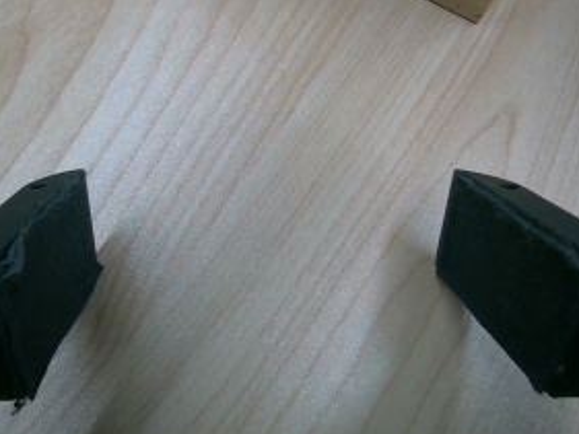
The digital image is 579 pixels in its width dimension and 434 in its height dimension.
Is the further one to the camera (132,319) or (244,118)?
(244,118)

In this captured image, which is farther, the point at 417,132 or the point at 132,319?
the point at 417,132

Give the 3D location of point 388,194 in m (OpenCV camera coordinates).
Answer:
(0.024, -0.006, 0.113)

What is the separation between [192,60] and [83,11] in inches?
1.51

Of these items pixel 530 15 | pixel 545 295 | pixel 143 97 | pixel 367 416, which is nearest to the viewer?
pixel 545 295

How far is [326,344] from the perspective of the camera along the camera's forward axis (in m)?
0.10

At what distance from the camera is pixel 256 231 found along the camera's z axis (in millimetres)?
105

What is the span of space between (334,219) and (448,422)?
48 millimetres

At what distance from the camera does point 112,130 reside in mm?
111

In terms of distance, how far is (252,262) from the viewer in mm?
102

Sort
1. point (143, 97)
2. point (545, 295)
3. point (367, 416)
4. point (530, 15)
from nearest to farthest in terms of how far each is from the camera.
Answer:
point (545, 295) → point (367, 416) → point (143, 97) → point (530, 15)

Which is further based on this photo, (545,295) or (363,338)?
(363,338)

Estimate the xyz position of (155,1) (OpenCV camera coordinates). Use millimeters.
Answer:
(-41, -66, 130)

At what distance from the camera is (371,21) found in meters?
0.14

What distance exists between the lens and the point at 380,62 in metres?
0.13

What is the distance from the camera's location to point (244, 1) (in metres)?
0.13

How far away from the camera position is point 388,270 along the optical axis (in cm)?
10.5

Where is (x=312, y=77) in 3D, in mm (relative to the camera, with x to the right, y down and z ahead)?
(6, -39, 125)

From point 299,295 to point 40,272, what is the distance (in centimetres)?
5.4

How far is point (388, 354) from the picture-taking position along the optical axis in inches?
3.83

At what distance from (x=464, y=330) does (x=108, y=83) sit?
107 mm

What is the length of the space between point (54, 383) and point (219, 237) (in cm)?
4.6
